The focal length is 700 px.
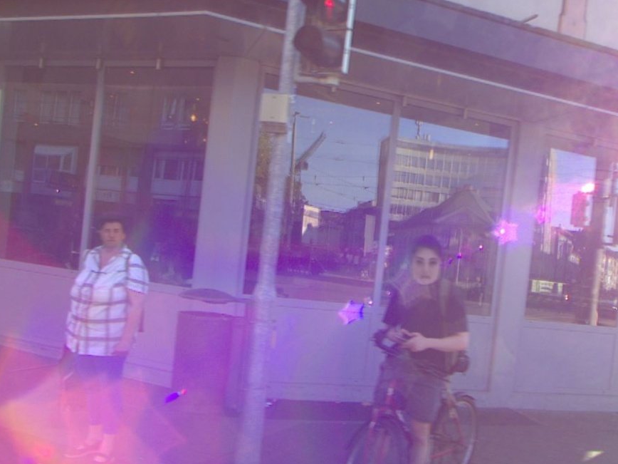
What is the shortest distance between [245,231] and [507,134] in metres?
3.19

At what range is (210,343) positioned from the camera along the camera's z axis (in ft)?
14.3

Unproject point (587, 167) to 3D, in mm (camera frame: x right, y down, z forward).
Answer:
(5140, -1145, 12498)

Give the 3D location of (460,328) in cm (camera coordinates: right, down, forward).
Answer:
(93, 56, 417)

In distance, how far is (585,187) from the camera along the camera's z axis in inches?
509

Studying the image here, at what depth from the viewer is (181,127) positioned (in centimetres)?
1430

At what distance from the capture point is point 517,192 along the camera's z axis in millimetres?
7646

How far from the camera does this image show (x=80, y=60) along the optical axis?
25.6ft

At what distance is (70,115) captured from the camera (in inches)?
535

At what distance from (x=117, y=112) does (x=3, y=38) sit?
6.08m

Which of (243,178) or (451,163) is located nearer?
(243,178)

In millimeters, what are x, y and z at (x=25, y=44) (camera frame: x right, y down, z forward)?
(-2752, -1764, 7601)

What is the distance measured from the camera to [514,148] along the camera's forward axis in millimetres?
7674

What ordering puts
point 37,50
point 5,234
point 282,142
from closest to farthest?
point 282,142 < point 37,50 < point 5,234

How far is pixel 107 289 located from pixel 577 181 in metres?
10.2

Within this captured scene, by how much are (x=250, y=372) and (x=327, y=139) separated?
8482 mm

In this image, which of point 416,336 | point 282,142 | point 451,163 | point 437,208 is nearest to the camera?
point 416,336

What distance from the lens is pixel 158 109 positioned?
1270 cm

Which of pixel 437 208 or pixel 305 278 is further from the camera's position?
pixel 437 208

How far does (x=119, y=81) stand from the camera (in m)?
10.8

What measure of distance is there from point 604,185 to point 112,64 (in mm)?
8824

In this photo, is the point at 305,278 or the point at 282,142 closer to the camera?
the point at 282,142

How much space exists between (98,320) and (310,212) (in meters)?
10.8
